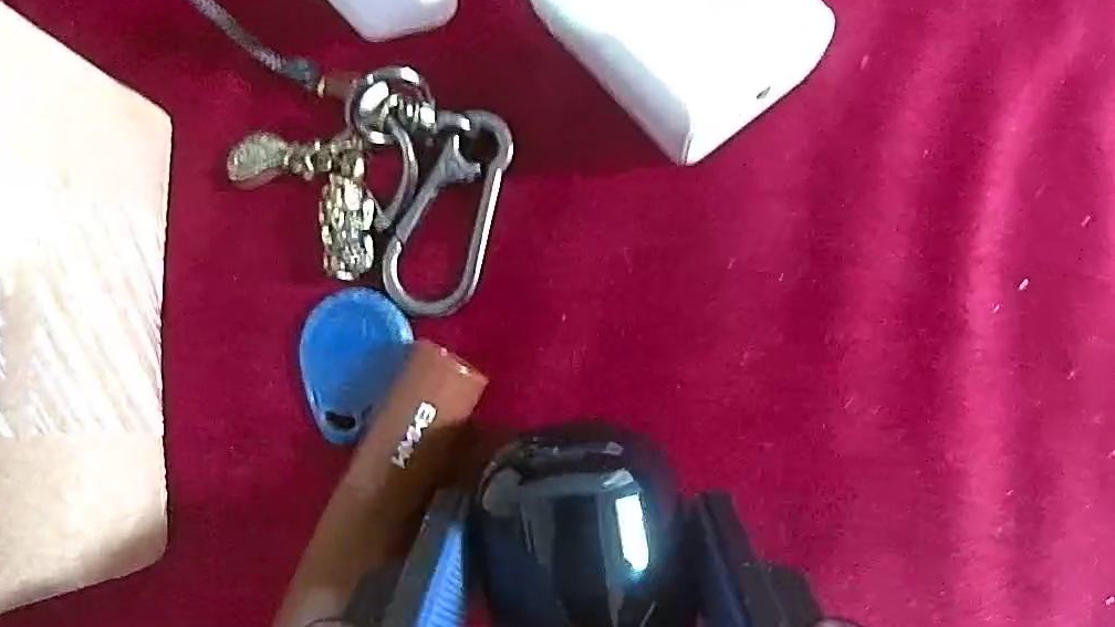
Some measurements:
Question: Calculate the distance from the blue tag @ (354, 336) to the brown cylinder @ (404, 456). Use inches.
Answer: Approximately 1.2 in.

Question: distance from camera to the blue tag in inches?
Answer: Approximately 5.5 in.

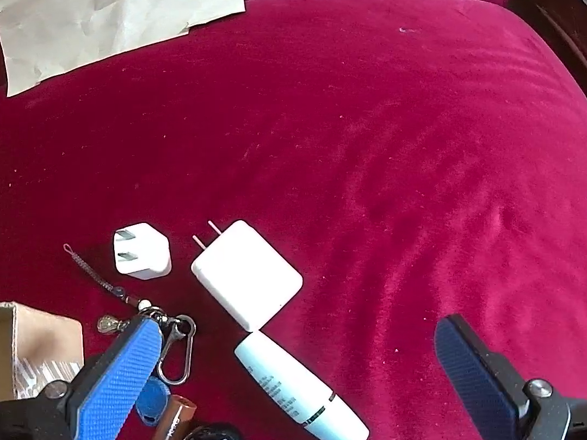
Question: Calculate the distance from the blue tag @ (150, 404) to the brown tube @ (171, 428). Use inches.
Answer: Approximately 0.9 in.

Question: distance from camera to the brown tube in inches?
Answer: Approximately 6.0 in.

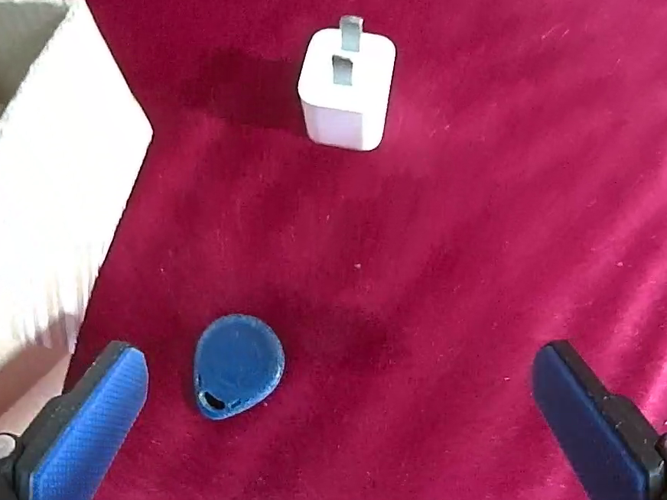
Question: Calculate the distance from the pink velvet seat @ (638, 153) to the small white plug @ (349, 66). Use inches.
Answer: Approximately 4.8 in.

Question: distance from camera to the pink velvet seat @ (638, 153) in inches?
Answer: Approximately 6.3 in.

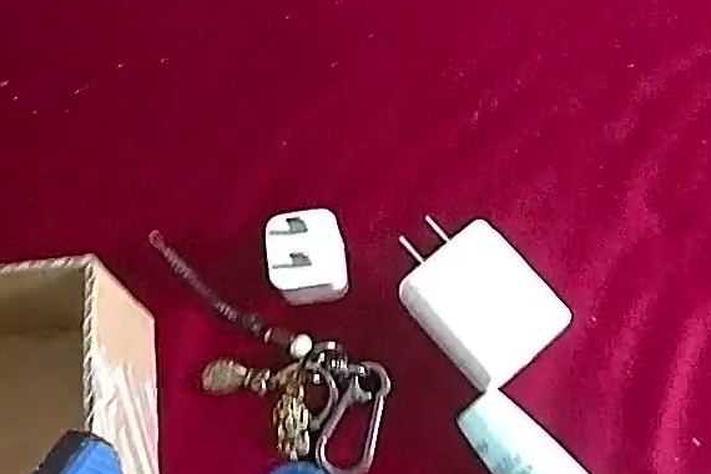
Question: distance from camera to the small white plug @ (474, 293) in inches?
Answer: Approximately 10.6 in.

